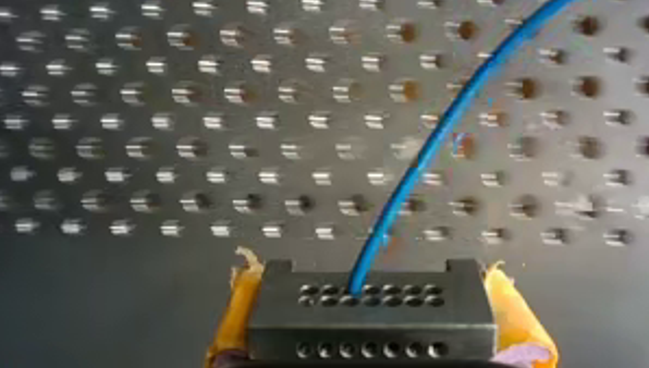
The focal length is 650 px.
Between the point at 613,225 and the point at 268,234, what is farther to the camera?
the point at 268,234

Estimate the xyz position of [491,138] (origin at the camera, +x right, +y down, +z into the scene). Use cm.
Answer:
(5.7, -1.6, 22.3)

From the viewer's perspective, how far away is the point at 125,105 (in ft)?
0.82

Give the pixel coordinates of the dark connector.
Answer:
[371, 305]

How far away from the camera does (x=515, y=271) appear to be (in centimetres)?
22.5

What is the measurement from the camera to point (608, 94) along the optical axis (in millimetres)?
214

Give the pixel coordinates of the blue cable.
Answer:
(445, 127)

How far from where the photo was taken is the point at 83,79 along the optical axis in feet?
0.83

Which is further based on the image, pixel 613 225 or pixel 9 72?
pixel 9 72

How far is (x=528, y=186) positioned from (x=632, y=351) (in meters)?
0.07

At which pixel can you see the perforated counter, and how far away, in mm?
[116,88], 250 mm

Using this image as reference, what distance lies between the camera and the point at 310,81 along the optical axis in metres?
0.23

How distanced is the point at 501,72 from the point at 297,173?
0.08 m

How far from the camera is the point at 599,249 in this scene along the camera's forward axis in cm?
21.8

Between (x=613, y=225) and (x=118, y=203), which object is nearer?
(x=613, y=225)

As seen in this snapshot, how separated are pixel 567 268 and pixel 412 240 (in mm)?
54

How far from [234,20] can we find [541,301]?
147mm

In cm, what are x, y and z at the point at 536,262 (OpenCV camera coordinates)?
(7.4, 2.7, 22.3)

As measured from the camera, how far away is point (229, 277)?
0.25 meters

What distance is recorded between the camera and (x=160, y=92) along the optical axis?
246 mm
